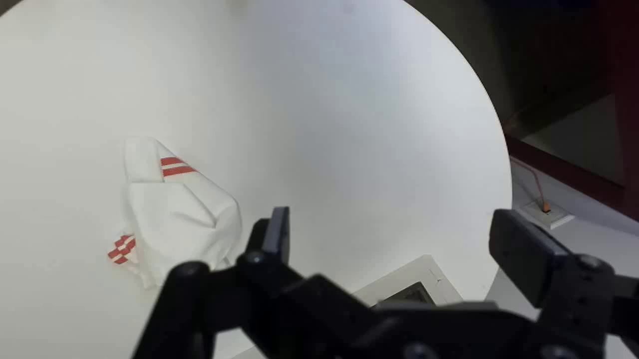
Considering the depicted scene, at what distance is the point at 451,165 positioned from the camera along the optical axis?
55.5cm

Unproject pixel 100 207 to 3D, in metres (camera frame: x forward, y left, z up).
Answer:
(0.496, 0.297, -0.037)

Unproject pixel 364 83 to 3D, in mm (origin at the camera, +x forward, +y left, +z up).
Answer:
(479, -59, 127)

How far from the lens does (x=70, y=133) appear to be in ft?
1.48

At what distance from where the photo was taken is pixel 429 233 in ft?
2.00

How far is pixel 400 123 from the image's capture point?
0.51 m

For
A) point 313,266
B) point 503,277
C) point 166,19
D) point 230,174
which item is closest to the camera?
point 166,19

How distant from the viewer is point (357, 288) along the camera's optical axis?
63.5 cm

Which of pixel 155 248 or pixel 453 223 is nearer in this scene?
pixel 155 248

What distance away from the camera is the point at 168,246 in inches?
18.58

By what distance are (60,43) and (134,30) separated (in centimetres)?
8.1

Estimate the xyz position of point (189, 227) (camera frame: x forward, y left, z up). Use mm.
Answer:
(471, 167, -61)

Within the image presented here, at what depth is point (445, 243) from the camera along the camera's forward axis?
0.62 m

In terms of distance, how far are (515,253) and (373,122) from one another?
14.90 inches

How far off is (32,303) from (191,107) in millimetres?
387

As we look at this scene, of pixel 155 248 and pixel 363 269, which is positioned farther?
pixel 363 269

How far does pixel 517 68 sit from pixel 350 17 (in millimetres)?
901

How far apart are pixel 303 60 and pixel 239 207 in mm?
225

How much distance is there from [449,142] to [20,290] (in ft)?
2.15

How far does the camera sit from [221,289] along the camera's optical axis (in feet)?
0.36

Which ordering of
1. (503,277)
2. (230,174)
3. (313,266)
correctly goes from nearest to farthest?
(230,174)
(313,266)
(503,277)

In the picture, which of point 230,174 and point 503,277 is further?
point 503,277

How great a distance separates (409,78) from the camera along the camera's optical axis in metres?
0.49
